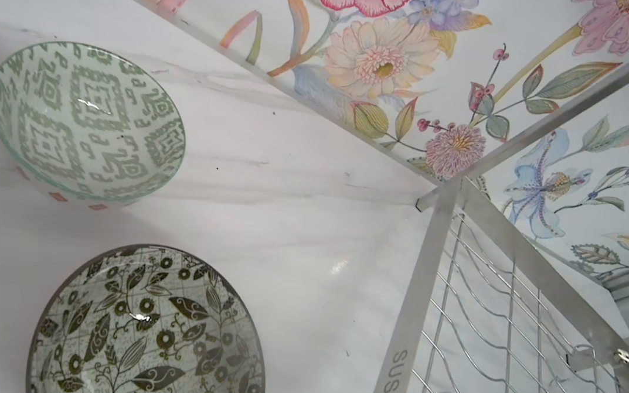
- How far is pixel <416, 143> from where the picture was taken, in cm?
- 62.6 cm
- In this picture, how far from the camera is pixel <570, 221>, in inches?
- 30.3 in
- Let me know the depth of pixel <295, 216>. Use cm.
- 38.4 cm
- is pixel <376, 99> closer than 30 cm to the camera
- no
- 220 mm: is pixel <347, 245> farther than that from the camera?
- yes
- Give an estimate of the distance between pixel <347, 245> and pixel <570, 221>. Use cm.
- 53.1 cm
